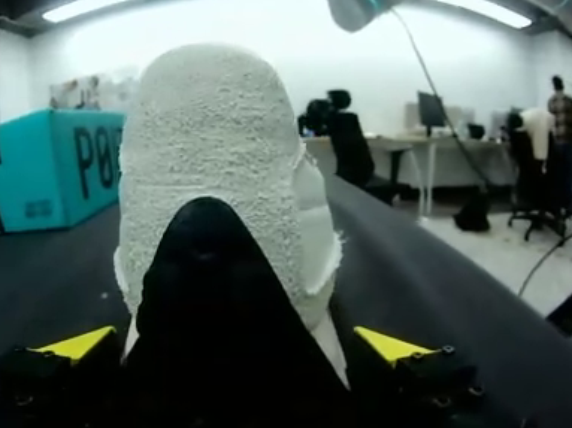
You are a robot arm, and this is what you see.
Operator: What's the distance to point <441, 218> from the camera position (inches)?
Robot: 109.7
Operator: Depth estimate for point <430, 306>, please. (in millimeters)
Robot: 163
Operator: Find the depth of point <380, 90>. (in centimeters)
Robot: 319.8
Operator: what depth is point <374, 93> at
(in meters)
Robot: 3.200
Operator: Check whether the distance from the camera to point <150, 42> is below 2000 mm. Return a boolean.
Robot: false
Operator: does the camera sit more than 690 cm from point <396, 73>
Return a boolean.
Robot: false
